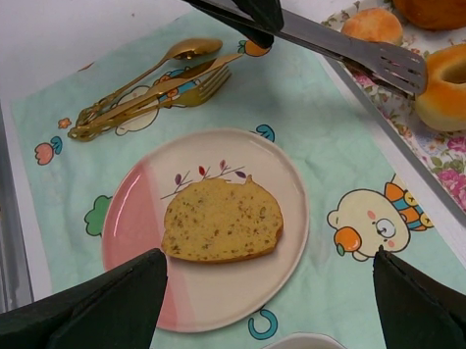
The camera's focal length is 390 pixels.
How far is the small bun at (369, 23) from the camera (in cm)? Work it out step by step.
Real size ≈ 5.7 cm
Edges: (346, 20), (401, 28)
Size in pixels = √((401 − 346)² + (28 − 20)²) = 56 px
Distance = focal length × real size ÷ size in pixels = 390 × 5.7 ÷ 56 = 39.7 cm
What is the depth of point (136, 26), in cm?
51.3
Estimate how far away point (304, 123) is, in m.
0.41
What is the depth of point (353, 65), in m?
0.34
